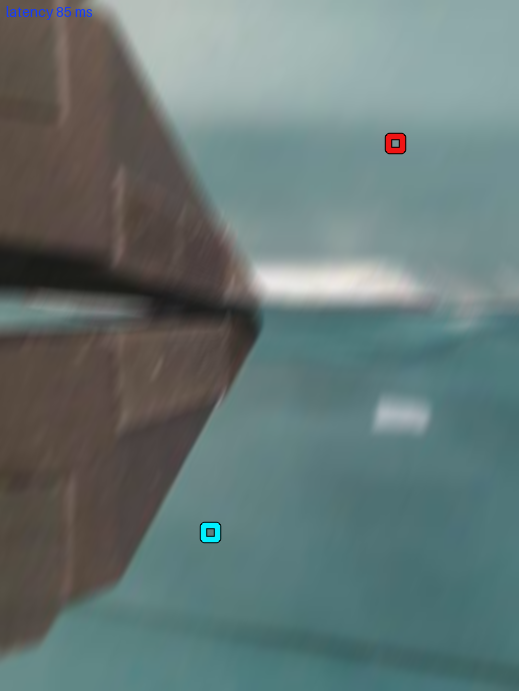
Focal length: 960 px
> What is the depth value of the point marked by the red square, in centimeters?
roughly 32.3 centimeters
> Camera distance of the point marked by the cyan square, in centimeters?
roughly 35.9 centimeters
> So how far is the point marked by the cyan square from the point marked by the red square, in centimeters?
roughly 15.7 centimeters
